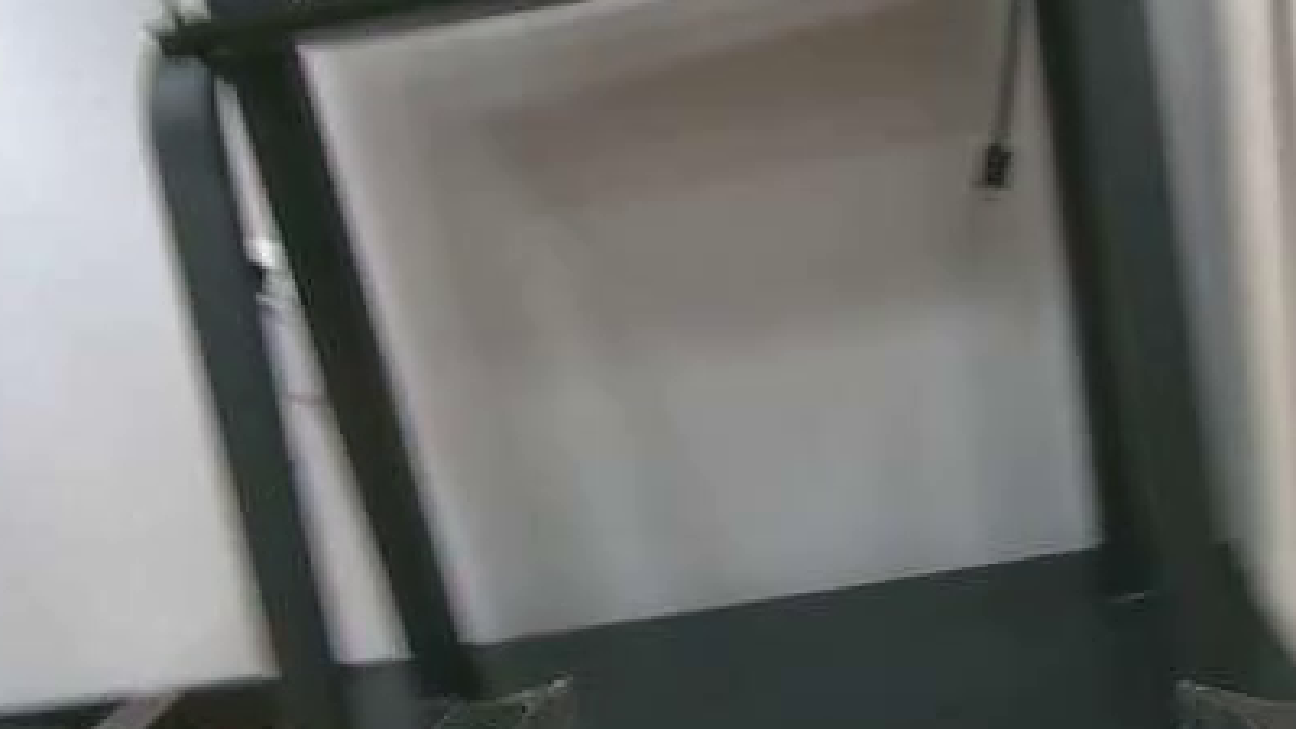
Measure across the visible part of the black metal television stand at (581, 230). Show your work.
True span ≈ 54.7 cm
Opposite edges: (195, 321), (1154, 96)
Span in the image = √((1154 − 195)² + (321 − 96)²) = 985 px
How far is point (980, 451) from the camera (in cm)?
102.7
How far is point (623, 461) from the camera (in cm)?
103.9
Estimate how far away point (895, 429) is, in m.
1.024
